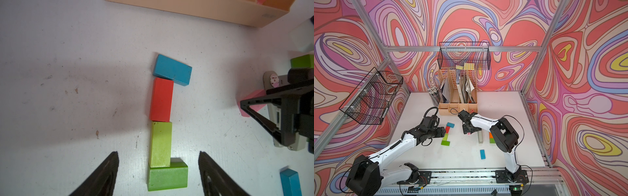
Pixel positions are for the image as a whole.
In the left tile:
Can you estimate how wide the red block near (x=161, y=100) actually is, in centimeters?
About 3.1 centimeters
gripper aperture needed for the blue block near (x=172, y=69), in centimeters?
About 3.0 centimeters
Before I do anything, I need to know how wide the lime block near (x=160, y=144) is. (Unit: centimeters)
About 3.1 centimeters
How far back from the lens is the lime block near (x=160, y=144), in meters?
About 0.156 meters
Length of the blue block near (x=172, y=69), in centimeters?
About 5.9 centimeters
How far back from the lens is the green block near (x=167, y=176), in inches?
About 6.2 inches
